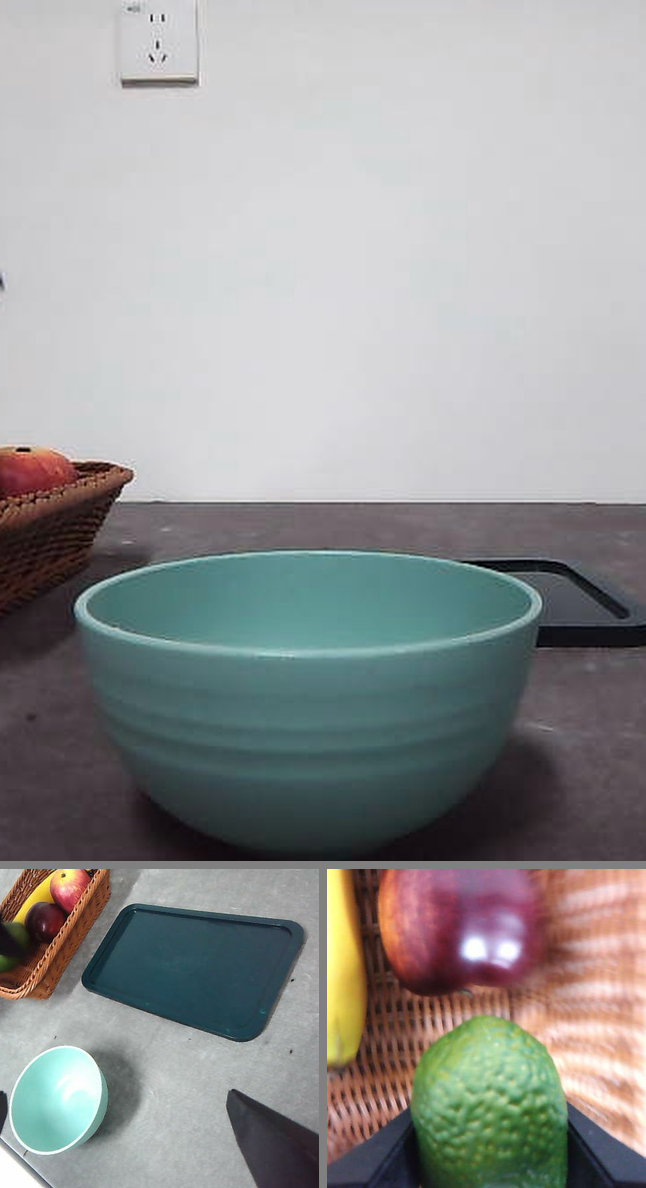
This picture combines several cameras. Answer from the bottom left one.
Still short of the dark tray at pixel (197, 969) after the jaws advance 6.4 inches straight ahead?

Yes.

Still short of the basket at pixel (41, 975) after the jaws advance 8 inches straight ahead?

Yes.

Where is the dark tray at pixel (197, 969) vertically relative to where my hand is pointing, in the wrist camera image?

Up 0.1 inches.

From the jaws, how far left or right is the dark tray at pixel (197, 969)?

Right 4.1 inches.

